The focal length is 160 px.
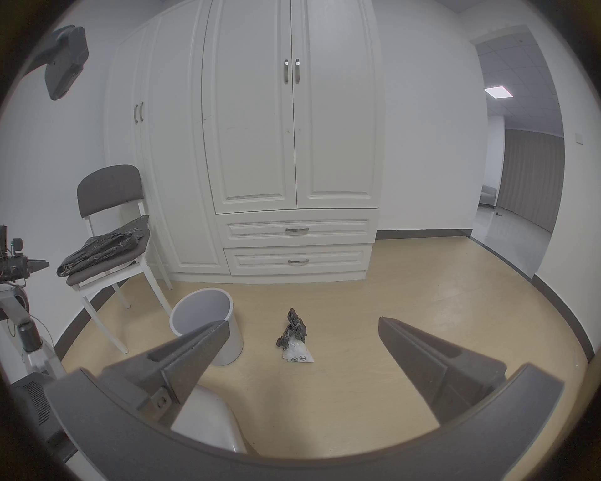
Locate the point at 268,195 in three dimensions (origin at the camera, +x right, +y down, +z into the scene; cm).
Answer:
(-14.0, -20.4, 70.4)

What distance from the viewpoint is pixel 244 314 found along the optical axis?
28.89 inches

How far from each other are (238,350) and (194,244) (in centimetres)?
60.3

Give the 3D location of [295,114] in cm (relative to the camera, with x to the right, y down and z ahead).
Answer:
(-1.8, -51.2, 54.9)

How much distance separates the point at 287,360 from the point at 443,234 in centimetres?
191.7

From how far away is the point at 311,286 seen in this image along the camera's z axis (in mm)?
917

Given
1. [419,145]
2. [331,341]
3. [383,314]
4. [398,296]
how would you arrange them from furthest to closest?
[419,145] > [398,296] > [383,314] > [331,341]

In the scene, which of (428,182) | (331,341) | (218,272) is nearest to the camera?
(331,341)

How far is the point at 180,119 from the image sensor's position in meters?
0.516

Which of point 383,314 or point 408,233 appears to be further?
point 408,233

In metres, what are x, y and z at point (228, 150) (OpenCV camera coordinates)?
(-0.305, -0.390, 0.605)

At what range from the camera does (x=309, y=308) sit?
77.0 cm

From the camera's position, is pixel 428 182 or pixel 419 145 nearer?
pixel 419 145

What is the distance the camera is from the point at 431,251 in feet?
3.919

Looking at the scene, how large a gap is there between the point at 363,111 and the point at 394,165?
0.790 meters

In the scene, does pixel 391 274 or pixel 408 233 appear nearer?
pixel 391 274

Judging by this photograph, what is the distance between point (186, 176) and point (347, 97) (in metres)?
0.797

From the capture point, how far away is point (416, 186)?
1.204 metres

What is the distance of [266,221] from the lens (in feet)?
2.449

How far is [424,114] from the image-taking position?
93.1 centimetres

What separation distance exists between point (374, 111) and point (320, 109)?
231mm

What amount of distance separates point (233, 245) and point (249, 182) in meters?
0.331

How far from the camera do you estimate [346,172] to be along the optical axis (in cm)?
66.0
